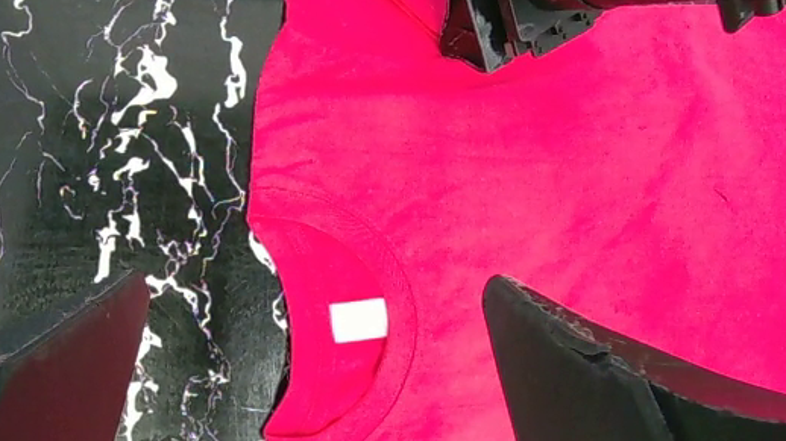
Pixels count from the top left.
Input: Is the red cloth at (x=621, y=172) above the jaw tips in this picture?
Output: Yes.
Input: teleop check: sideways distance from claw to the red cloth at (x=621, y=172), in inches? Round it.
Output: 9 inches to the right.
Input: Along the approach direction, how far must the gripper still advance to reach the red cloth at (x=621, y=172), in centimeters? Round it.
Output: 24 centimeters.
